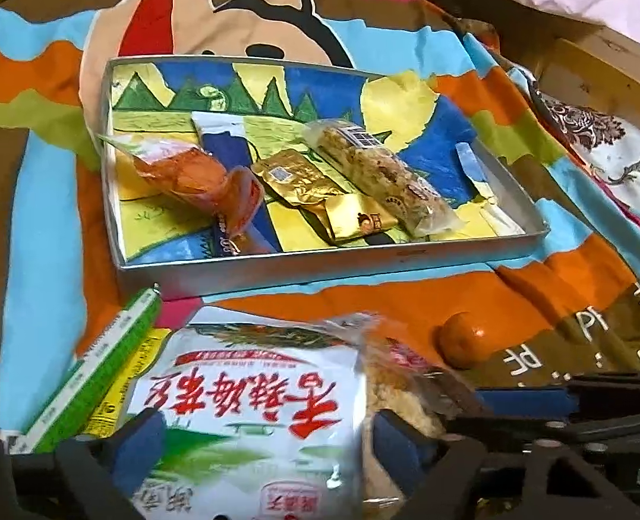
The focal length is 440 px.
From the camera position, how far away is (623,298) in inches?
12.35

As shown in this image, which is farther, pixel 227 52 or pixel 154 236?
pixel 227 52

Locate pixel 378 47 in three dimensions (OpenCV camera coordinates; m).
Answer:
(0.077, -0.265, 0.501)

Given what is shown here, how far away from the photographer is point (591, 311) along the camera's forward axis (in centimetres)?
29.2

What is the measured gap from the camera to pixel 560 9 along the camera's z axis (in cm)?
60.2

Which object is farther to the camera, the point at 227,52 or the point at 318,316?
the point at 227,52

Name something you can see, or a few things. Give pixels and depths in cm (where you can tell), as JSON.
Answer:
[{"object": "gold packet", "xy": [314, 189], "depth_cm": 31.8}, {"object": "green stick packet", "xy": [100, 366], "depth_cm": 16.3}, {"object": "tangerine", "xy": [462, 340], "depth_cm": 24.4}, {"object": "orange packet", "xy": [194, 176], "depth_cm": 26.1}, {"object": "silver tray", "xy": [325, 268], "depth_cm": 26.3}, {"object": "clear cereal bar", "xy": [384, 171]}]

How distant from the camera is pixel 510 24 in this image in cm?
75.9

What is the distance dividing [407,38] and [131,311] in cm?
50.7

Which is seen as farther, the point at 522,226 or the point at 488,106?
the point at 488,106

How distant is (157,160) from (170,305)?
0.312 feet

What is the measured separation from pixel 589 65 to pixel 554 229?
1.617 feet

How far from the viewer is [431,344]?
0.826 ft

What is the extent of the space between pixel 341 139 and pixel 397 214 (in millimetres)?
76

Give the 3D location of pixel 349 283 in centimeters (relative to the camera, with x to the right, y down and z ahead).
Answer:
(1.9, 1.4, 27.9)

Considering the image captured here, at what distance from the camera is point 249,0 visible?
1.394 ft

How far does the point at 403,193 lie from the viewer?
0.320 meters

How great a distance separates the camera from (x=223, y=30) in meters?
0.405
